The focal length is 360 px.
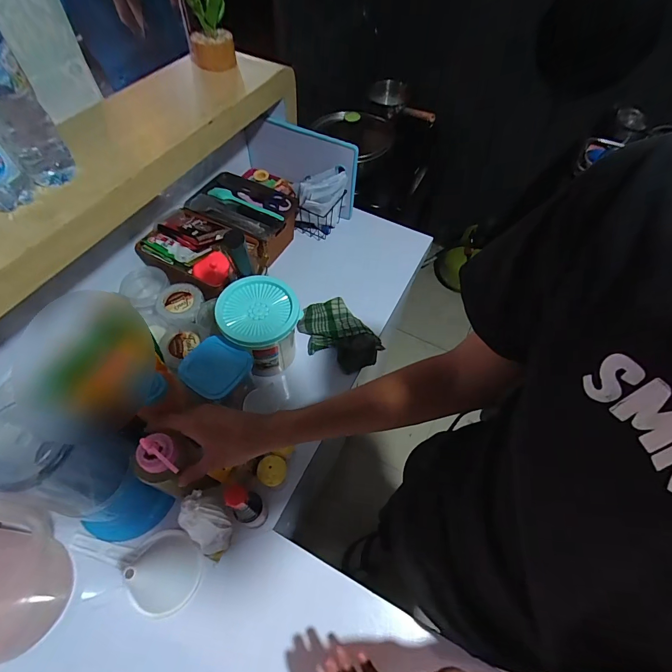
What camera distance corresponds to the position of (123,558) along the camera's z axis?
0.526 metres

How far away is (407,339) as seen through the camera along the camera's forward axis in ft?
5.508

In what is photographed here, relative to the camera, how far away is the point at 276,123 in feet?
2.573

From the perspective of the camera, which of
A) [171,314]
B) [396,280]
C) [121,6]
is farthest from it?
[121,6]

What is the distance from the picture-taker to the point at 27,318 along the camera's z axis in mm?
624

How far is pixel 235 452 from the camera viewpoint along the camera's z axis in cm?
42.1

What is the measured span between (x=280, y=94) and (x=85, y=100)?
0.363 meters

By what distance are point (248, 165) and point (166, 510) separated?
31.12 inches

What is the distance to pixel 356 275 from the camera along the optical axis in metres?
0.986

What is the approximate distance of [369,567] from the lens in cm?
115.5

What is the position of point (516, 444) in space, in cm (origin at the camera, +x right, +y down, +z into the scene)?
(16.1, 9.7, 32.5)

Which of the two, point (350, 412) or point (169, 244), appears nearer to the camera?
point (350, 412)

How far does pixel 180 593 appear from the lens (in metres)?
0.509

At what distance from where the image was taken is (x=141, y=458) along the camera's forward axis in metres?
0.418

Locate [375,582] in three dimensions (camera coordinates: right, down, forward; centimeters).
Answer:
(12.4, 77.1, 114.0)

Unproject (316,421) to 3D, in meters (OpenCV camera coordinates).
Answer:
(-0.023, 0.101, 0.431)

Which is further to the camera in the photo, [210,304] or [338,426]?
[210,304]

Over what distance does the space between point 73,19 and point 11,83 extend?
1.228 metres

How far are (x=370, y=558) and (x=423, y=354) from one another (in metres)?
0.869

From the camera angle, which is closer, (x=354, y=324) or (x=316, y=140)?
(x=354, y=324)

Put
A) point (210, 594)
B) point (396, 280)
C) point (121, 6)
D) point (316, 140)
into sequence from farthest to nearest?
point (121, 6) > point (396, 280) > point (316, 140) > point (210, 594)

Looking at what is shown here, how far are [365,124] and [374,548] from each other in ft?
4.325

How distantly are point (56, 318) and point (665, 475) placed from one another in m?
0.831
